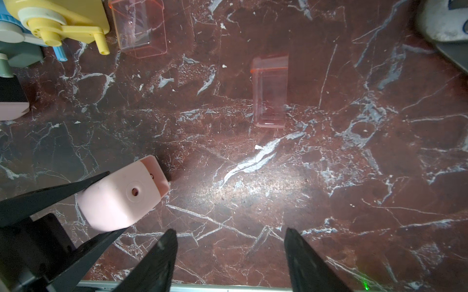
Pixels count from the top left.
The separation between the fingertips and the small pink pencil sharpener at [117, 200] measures 13 centimetres.
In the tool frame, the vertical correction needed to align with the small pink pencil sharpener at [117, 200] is 3 centimetres down.
